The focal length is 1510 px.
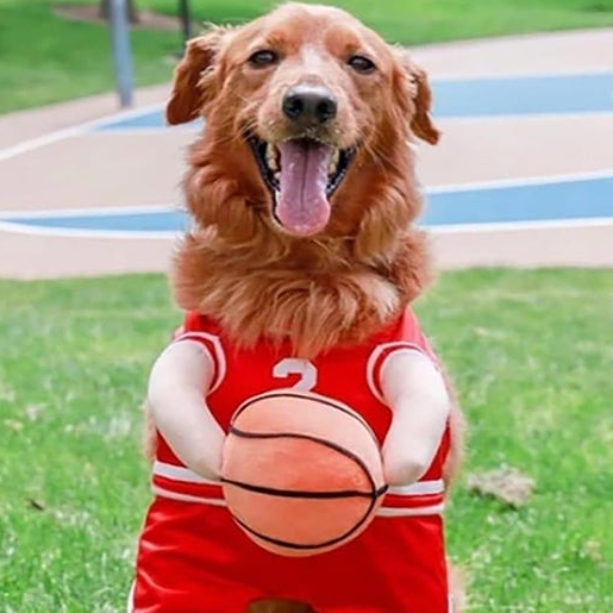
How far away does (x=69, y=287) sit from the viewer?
10765 millimetres

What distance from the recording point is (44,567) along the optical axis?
407 centimetres

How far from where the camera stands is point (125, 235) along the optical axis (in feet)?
42.7

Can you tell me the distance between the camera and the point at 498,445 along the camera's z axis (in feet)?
18.2

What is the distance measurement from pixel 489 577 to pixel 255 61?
1.83 m

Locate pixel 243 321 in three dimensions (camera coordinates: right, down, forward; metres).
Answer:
(-0.12, 0.03, 2.79)

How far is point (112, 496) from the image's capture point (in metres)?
4.81

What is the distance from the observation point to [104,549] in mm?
4286

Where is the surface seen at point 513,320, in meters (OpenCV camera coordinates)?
(1.18, 0.08, 8.71)

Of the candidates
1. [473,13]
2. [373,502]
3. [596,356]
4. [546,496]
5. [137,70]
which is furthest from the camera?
[473,13]

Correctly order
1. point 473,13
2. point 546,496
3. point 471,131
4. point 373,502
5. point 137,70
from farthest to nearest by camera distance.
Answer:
point 473,13
point 137,70
point 471,131
point 546,496
point 373,502

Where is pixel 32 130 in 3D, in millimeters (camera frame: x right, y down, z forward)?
(-3608, -2322, 19900)

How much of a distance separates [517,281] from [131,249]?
353 cm

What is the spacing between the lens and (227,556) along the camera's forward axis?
2.77m

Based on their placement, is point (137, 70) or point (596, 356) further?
point (137, 70)

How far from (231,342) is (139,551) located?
456 mm

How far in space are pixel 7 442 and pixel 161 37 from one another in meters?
23.1

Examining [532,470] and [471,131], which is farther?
[471,131]

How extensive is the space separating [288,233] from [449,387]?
436 mm

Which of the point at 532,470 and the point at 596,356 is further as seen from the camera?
the point at 596,356

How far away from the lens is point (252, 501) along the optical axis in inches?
102

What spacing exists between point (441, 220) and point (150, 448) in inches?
405

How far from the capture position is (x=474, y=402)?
6228 millimetres
